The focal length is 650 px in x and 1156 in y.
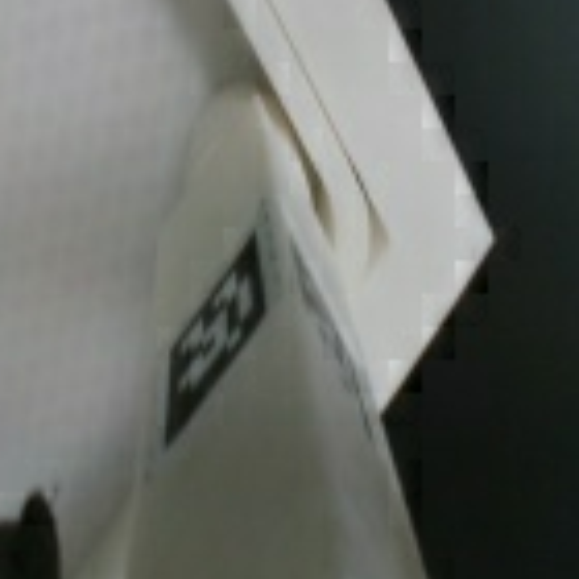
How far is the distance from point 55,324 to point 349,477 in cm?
13.5

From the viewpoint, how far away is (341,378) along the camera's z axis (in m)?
0.098

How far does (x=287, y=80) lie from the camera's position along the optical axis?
15.5 centimetres

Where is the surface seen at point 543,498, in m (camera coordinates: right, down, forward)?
(0.087, 0.040, 0.226)

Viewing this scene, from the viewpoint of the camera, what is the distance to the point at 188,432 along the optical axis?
9.6 cm

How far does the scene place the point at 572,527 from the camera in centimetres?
23.1

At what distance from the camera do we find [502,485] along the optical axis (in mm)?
223

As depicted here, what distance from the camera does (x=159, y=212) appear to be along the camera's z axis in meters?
0.184

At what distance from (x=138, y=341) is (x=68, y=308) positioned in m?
0.020

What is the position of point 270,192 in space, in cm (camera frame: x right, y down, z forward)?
(-0.3, -1.0, 12.0)

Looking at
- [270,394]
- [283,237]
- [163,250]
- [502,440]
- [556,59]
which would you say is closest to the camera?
[270,394]

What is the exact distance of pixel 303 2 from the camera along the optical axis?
0.152 meters

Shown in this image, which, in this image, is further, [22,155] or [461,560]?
[461,560]

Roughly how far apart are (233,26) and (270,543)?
0.119 meters

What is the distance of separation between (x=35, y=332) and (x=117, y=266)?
26mm

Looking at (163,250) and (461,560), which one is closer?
(163,250)

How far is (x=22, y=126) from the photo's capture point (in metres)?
0.174

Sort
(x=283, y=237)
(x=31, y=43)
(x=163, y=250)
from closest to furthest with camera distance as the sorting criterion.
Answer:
(x=283, y=237) < (x=163, y=250) < (x=31, y=43)

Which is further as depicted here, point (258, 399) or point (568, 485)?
point (568, 485)

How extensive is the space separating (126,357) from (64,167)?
36 millimetres

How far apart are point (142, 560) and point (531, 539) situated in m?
0.178

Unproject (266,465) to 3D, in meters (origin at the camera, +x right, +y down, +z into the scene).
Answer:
(-0.003, 0.012, 0.078)

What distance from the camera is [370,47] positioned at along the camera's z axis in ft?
0.512
